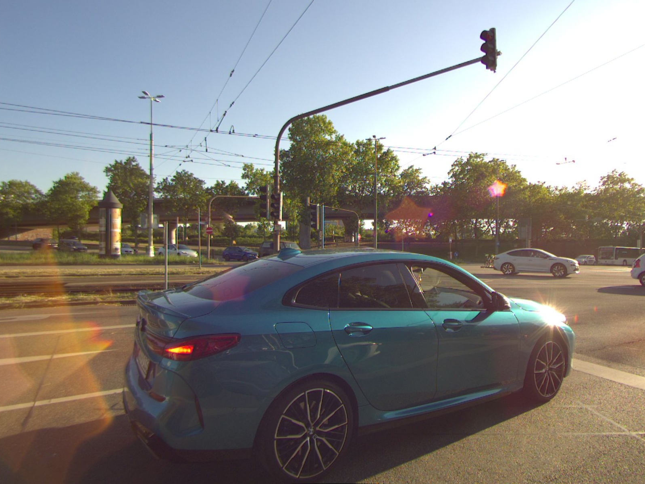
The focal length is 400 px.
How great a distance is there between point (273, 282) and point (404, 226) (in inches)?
2912

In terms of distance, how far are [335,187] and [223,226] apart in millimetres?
17885

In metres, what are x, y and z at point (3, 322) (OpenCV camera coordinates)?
(-5.68, 1.39, 7.31)

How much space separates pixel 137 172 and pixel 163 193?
5926 mm

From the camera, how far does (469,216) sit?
240ft

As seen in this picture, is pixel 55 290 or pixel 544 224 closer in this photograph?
pixel 55 290

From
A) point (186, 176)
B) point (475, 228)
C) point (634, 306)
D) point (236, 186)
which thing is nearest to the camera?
point (634, 306)

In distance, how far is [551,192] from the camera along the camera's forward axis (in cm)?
7342

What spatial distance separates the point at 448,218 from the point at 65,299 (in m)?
67.9

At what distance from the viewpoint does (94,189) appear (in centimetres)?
8019

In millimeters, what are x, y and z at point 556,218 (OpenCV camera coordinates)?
(38537, -3663, 63618)

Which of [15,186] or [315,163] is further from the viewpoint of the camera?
[15,186]

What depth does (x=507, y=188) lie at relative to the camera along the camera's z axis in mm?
65160

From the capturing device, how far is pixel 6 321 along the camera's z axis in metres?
7.51

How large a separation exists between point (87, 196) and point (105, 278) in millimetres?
76217

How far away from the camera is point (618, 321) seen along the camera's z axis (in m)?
7.99

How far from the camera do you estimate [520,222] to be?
2188 inches

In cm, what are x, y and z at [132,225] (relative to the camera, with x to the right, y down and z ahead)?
(-3353, -283, 7161)

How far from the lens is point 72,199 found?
77.2 m

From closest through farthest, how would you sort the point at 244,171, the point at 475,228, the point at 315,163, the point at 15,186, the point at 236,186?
the point at 315,163
the point at 244,171
the point at 236,186
the point at 475,228
the point at 15,186

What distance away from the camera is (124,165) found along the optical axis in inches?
2845

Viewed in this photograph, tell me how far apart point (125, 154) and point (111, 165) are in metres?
2.89

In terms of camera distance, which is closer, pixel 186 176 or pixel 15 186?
pixel 186 176
